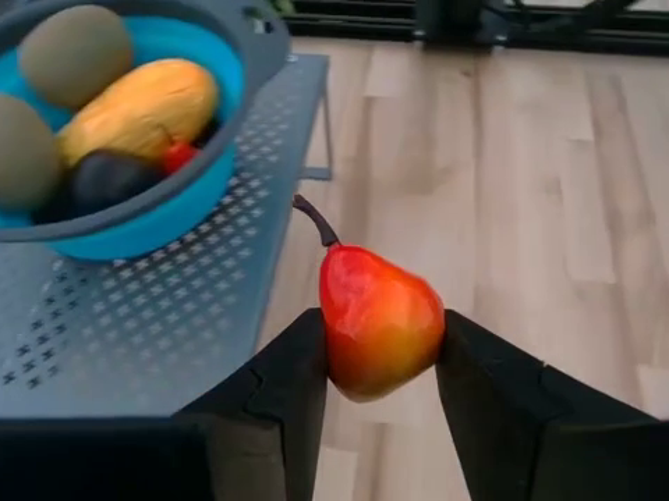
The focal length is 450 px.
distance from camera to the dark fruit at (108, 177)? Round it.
About 25 centimetres
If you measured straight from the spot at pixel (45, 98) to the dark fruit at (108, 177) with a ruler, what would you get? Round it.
About 9 centimetres
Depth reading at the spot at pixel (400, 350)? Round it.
About 9 centimetres
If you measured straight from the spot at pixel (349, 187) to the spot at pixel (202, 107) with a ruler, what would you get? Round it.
About 23 centimetres
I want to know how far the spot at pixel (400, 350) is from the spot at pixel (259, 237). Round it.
About 21 centimetres
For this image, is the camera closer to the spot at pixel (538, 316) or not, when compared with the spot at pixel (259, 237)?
No
